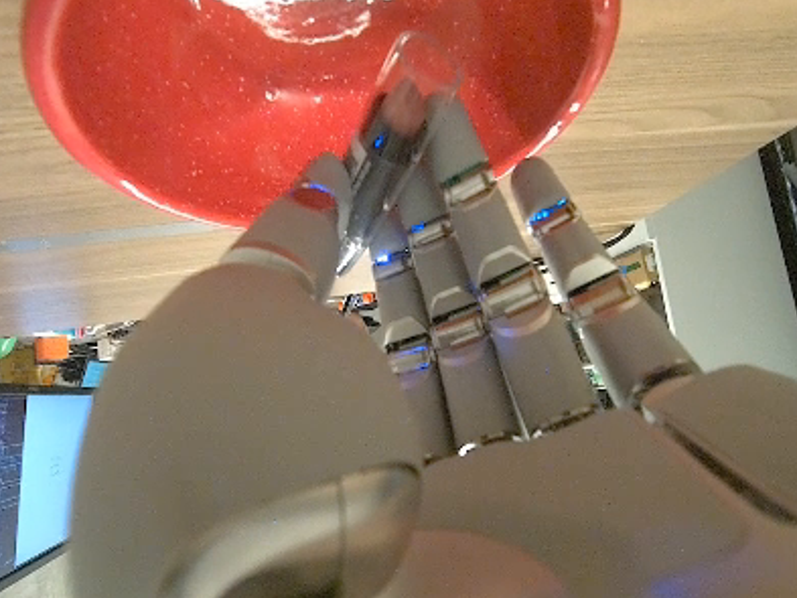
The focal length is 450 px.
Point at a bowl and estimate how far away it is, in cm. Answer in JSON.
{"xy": [236, 108], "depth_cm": 19.0}
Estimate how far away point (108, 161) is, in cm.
14.5
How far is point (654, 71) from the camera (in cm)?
23.0
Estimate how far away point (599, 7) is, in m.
0.109
